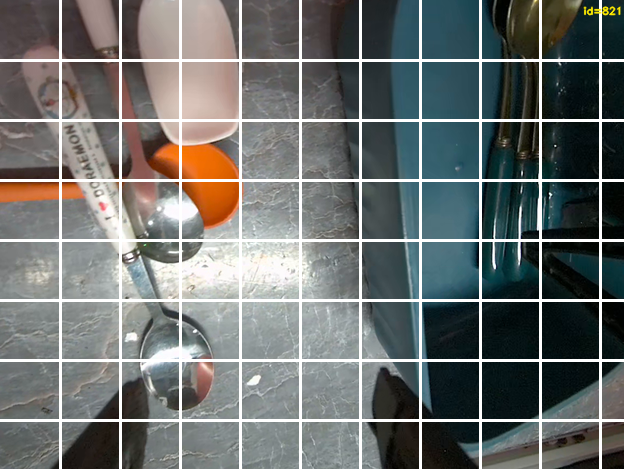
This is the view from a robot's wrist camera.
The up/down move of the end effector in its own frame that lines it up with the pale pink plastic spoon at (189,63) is 6 centimeters up.
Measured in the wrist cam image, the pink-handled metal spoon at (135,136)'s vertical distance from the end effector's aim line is 4 centimeters up.
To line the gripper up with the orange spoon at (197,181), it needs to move 3 centimeters left.
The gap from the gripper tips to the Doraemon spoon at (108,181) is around 10 centimeters.
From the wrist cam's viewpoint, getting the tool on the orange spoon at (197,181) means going up.
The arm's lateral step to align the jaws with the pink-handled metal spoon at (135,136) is 5 centimeters left.
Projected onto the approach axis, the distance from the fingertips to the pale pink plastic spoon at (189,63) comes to 9 centimeters.
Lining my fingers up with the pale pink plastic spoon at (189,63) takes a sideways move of 3 centimeters left.
